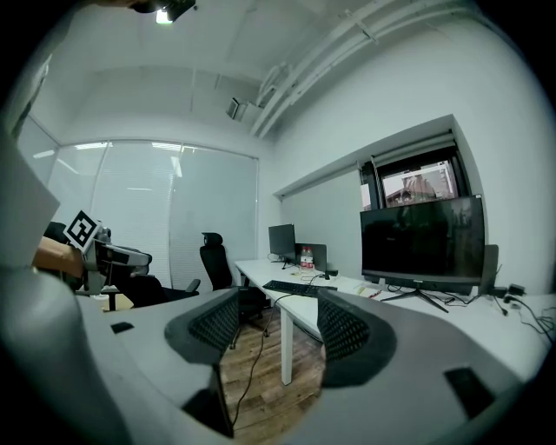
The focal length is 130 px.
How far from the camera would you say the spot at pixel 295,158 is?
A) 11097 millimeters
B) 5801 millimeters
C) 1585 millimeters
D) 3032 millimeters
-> C) 1585 millimeters
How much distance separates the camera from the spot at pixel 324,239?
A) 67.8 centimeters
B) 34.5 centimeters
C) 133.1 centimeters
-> C) 133.1 centimeters
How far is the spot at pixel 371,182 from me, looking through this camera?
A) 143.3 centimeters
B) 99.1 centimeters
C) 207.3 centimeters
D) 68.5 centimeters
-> B) 99.1 centimeters
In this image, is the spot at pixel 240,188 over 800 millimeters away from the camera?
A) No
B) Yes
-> B) Yes
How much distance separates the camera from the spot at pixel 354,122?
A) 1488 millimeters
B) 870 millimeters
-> B) 870 millimeters
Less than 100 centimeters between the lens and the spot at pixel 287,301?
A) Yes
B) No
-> A) Yes
